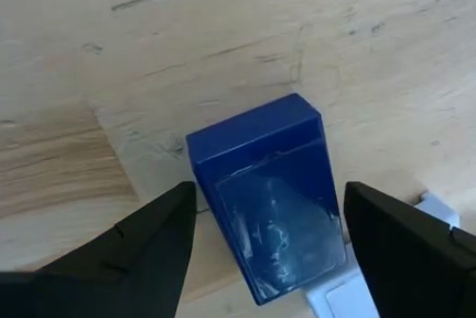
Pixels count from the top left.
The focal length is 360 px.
Determine whether the glossy dark blue rectangular block at x=270, y=201 is narrower than 2 cm.
Answer:
no
